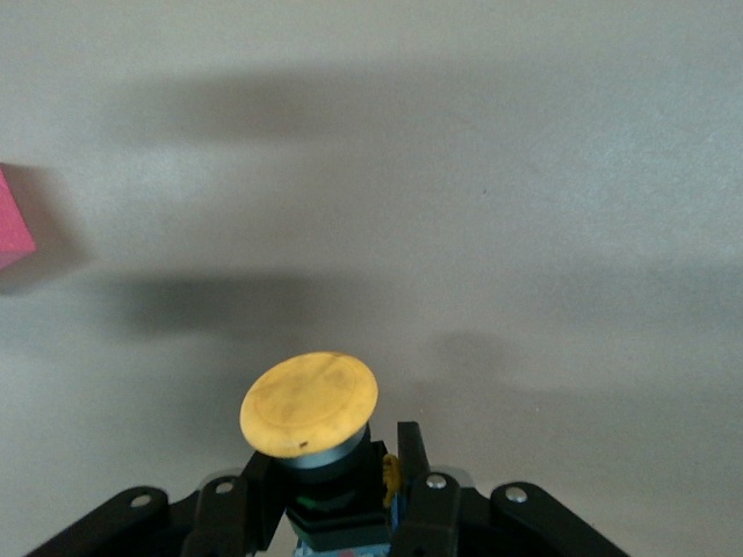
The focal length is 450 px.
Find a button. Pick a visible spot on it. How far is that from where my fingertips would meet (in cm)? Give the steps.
Where the fingertips would meet: pixel (344, 443), depth ≈ 16.4 cm
Button: pixel (310, 413), depth ≈ 12.1 cm
Forward = object depth − fingertip depth = 12.1 − 16.4 = -4.3 cm
Right of the fingertips ≈ -0.6 cm
Down from the fingertips ≈ -2.4 cm
Straight-line distance = √(forward² + right² + down²) = √((-4.3)² + (-0.6)² + (-2.4)²) = 5.0 cm
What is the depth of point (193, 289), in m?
0.255
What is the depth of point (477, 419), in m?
0.236
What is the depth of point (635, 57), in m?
0.206
